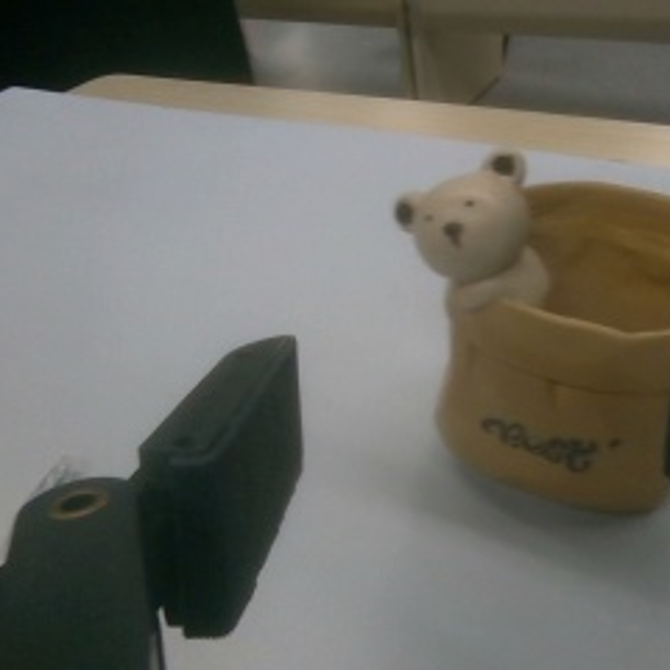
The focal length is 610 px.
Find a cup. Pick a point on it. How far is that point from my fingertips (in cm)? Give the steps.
Where the fingertips would meet: pixel (476, 370), depth: about 11.2 cm
Cup: pixel (593, 364), depth: about 14.5 cm
Ahead = object depth - fingertip depth = 14.5 - 11.2 = 3.3 cm
Right of the fingertips: about 3.0 cm
Down from the fingertips: about 0.0 cm
Total distance = sqrt(ahead^2 + right^2 + down^2) = sqrt(3.3^2 + 3.0^2 + 0.0^2) = 4.5 cm
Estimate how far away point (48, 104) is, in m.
0.516
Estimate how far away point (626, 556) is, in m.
0.177
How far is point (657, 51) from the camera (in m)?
2.214
